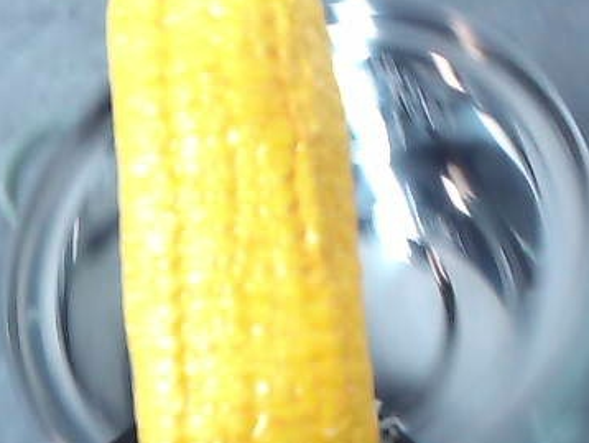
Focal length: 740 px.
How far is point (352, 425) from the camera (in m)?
0.10
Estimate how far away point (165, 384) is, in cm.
10.2
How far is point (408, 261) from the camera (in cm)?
38.2
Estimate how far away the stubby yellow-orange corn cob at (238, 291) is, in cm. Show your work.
Real size ≈ 3.4 cm
Edge pixels: (124, 298), (359, 284)
Apparent size = √((359 - 124)² + (298 - 284)²) = 235 px
Depth = focal length × real size / apparent size = 740 × 3.4 / 235 = 10.7 cm
